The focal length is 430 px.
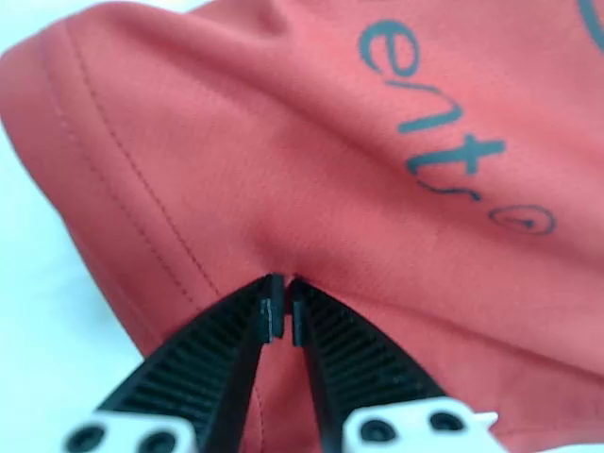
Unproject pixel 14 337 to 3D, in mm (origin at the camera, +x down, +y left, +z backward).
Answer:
(34, 89, -132)

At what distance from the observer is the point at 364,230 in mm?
123

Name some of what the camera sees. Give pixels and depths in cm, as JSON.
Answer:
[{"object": "stitched hem", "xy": [124, 174], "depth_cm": 11.2}]

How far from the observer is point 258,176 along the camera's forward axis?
116mm

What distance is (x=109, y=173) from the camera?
113 mm

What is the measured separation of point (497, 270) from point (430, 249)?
2.2 cm

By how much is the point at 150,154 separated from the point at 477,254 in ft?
0.322

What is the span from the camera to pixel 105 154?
4.40 inches

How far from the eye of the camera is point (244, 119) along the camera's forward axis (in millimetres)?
114

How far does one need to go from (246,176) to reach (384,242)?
0.144 ft

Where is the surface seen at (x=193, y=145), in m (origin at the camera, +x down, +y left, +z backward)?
(-0.022, 0.029, -0.113)

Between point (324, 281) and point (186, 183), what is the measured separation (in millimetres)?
49

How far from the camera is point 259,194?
0.383ft

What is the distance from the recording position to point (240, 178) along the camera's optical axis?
11.5 cm

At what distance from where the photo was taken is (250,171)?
0.116 metres
